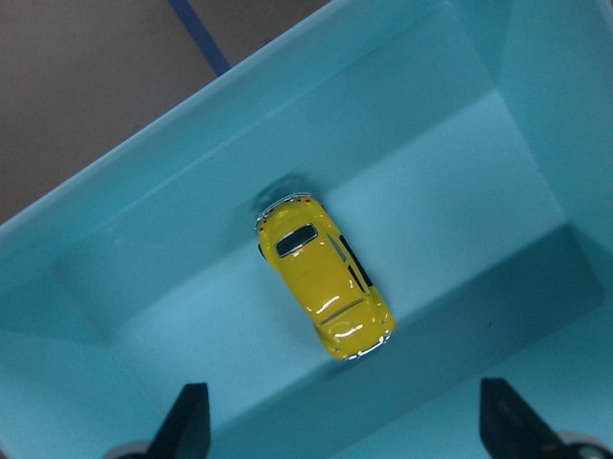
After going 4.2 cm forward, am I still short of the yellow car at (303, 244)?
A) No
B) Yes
B
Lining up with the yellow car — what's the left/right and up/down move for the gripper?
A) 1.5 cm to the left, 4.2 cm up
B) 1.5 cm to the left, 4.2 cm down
A
